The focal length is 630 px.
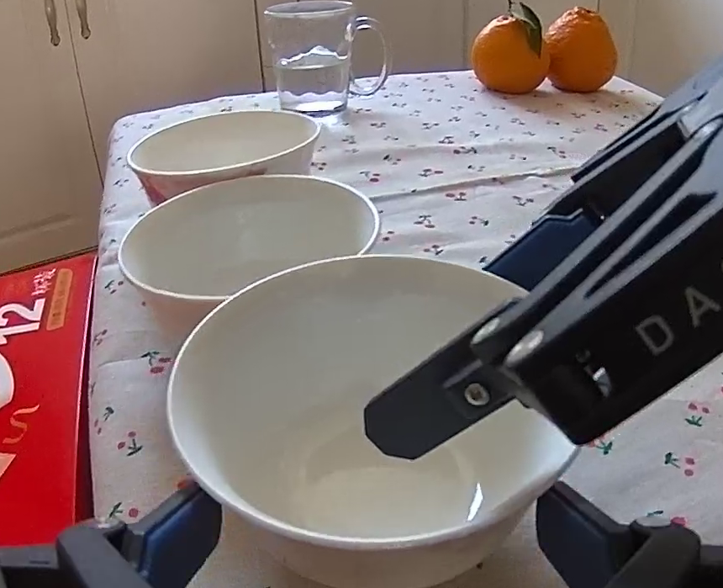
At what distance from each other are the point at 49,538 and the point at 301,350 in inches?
5.26

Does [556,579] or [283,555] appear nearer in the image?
[283,555]

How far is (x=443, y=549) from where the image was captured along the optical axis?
115mm

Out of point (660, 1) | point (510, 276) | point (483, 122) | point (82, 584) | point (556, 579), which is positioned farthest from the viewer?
point (660, 1)

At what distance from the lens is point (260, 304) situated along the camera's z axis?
0.621 ft

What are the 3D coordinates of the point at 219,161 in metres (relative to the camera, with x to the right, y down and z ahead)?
(-0.089, -0.084, 0.382)

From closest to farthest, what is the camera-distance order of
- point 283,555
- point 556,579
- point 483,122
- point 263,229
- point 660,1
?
point 283,555 → point 556,579 → point 263,229 → point 483,122 → point 660,1

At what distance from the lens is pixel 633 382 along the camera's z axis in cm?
8.3

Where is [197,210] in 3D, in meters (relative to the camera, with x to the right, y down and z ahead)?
(-0.077, -0.040, 0.288)

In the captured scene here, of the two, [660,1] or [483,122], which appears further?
[660,1]

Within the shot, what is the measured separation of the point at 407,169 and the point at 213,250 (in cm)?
18.7

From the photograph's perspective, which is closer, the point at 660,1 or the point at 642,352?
the point at 642,352

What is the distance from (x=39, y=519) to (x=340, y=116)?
41.5 cm

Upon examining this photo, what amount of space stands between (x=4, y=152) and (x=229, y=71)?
0.493 m

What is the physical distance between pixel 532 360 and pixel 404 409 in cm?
4.2

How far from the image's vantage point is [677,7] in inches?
44.56

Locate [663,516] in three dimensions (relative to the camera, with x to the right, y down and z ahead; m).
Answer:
(0.102, 0.074, 0.185)

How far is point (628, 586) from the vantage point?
73mm

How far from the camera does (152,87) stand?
3.819 ft

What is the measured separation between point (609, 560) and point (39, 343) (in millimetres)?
320

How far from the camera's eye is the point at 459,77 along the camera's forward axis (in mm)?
649

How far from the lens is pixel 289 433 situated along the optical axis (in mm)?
185

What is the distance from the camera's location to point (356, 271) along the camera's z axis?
201 mm
